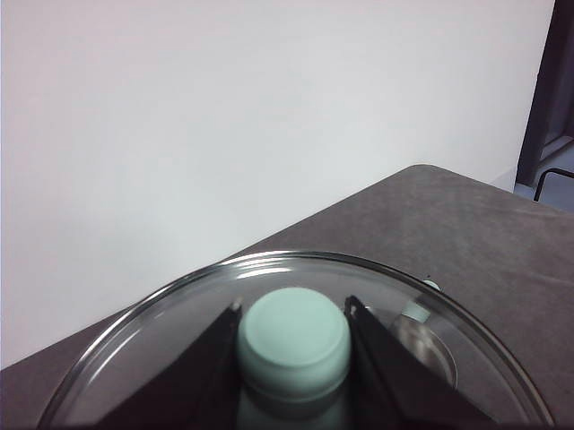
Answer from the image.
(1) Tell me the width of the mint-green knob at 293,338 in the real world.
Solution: 2.8 cm.
